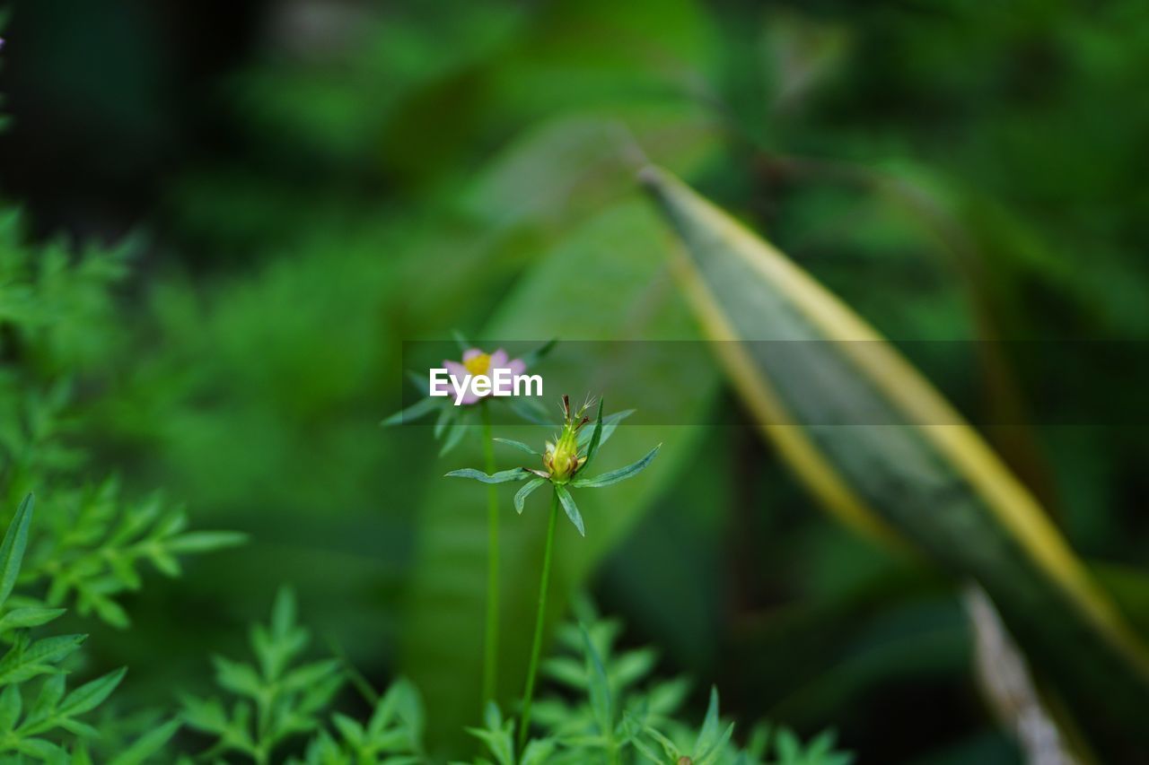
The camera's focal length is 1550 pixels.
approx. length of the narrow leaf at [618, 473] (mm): 15
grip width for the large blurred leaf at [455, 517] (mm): 72
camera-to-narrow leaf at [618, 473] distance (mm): 260
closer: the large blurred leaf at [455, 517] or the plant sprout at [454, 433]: plant sprout
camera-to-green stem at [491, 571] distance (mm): 286
